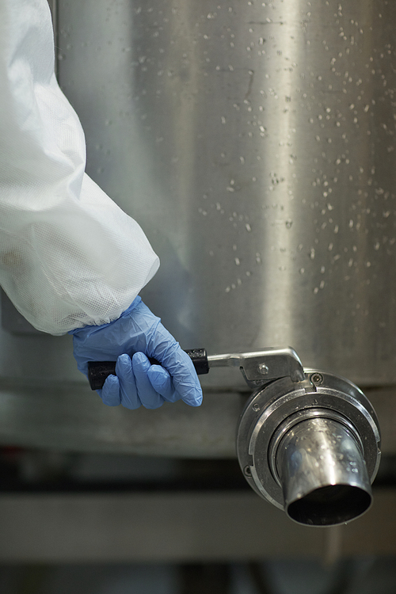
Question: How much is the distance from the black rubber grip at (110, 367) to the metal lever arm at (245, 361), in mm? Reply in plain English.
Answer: A string stretched from the black rubber grip at (110, 367) to the metal lever arm at (245, 361) would measure 108 mm.

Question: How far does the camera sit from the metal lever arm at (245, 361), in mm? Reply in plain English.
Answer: From where the picture was taken, the metal lever arm at (245, 361) is about 434 mm away.

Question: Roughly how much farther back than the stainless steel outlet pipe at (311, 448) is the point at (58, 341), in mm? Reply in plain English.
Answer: Along the optical axis, the point at (58, 341) is offset behind the stainless steel outlet pipe at (311, 448) by 82 mm.

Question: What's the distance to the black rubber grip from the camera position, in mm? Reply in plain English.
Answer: Seen from the camera, the black rubber grip lies at a depth of 443 mm.

